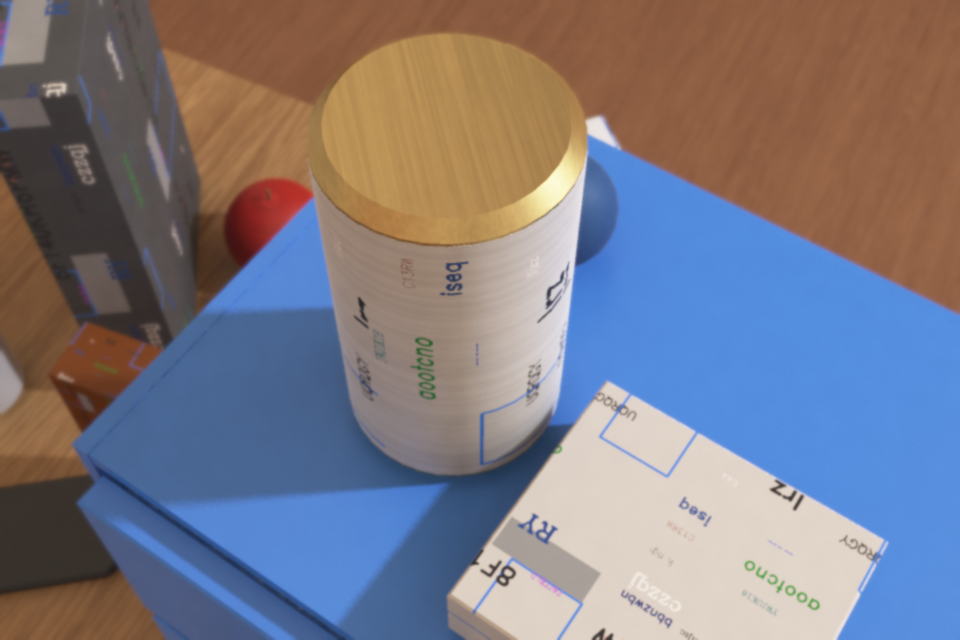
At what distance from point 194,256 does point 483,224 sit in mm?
680

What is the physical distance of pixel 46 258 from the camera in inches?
28.03

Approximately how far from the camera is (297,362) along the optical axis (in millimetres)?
380

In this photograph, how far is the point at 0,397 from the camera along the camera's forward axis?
82.1 centimetres

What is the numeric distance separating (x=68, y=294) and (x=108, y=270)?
0.122 feet

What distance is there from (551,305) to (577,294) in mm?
96

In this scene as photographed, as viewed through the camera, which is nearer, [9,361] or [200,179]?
[9,361]

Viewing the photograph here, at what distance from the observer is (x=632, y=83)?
1.895 m

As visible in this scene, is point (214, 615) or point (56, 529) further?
point (56, 529)

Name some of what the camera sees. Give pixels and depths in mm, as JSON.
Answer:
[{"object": "can", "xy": [450, 243], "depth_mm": 258}]

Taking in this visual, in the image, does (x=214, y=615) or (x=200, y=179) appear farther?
(x=200, y=179)

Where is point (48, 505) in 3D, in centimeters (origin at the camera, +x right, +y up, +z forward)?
(-28.9, -12.4, 79.0)

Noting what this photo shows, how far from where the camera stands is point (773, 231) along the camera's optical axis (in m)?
0.410

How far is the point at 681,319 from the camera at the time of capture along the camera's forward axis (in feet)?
1.278

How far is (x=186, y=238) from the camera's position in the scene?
87.4 centimetres

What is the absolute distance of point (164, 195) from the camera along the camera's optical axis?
0.806 metres

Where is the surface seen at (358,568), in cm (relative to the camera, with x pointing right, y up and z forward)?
(-3.5, -7.2, 34.1)

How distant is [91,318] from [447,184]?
0.562 meters
